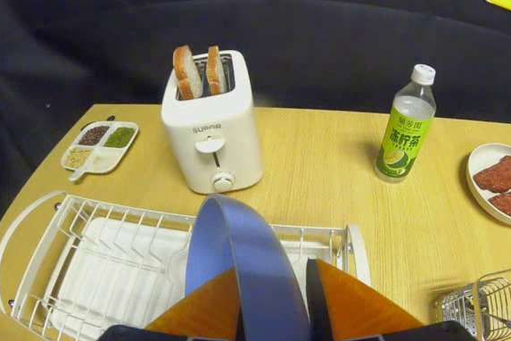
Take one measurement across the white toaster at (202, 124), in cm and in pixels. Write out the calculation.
Physical size ≈ 10.8 cm
Edge pixels: (166, 130), (254, 116)
Size in pixels = √((254 - 166)² + (130 - 116)²) = 89 px
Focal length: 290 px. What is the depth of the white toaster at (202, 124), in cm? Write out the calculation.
Depth = focal length · physical size / size in pixels = 290 · 10.8 / 89 = 35.2 cm
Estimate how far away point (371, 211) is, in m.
0.403
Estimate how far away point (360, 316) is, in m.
0.085
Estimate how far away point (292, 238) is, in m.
0.355
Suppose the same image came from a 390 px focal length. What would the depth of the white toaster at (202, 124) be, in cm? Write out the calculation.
Depth = focal length · physical size / size in pixels = 390 · 10.8 / 89 = 47.3 cm
